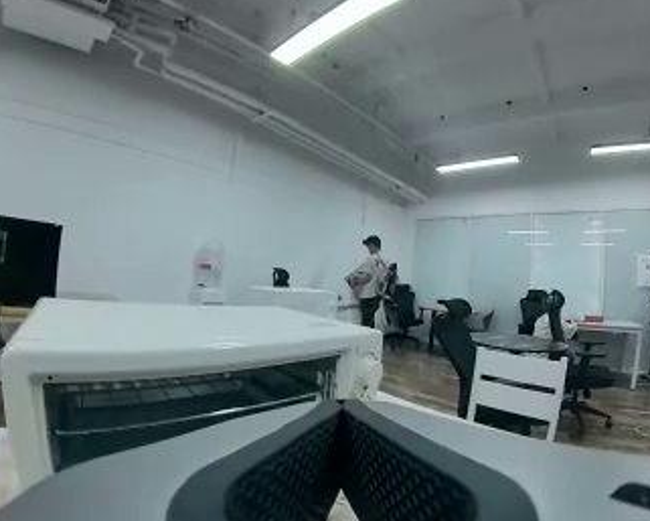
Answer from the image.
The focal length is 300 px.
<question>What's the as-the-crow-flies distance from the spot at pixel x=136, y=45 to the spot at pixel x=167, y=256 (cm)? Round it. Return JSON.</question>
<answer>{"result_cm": 195}</answer>
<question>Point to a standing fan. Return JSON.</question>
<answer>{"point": null}</answer>
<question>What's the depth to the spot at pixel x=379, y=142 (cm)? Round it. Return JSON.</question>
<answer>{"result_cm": 481}</answer>
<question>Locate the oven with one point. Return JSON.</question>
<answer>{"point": [175, 363]}</answer>
